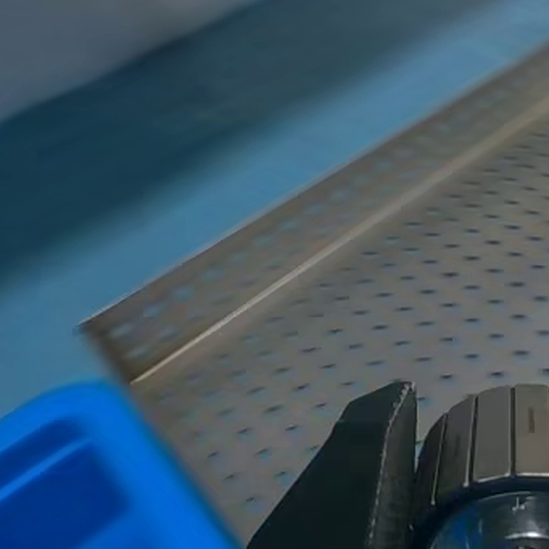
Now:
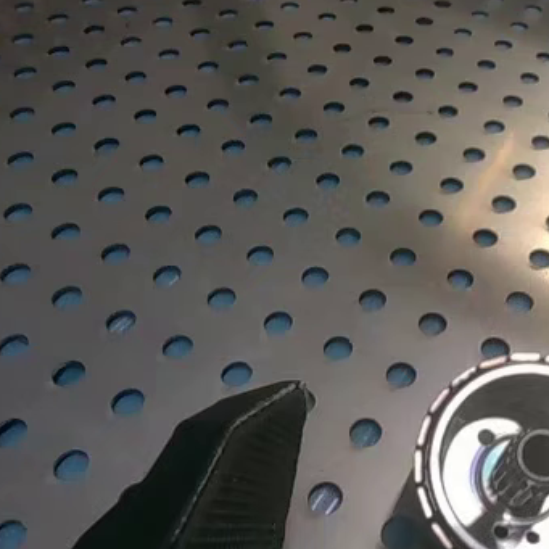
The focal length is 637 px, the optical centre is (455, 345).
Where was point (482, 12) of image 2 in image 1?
out of view
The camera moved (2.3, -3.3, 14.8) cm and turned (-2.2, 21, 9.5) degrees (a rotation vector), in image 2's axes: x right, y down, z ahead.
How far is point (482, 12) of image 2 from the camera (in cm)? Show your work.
In image 1: out of view, so can't triangulate
Depth ~ 23.4 cm
